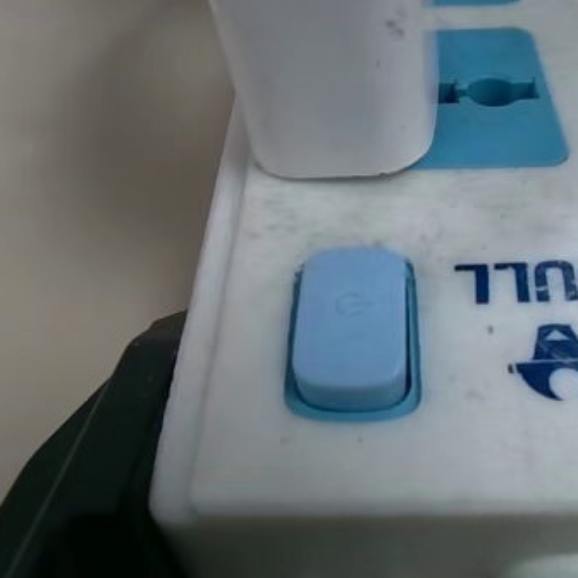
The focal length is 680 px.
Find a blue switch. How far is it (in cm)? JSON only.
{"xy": [350, 331], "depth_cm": 6.6}
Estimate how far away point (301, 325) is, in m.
0.07
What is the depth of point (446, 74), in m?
0.09
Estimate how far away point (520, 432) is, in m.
0.06
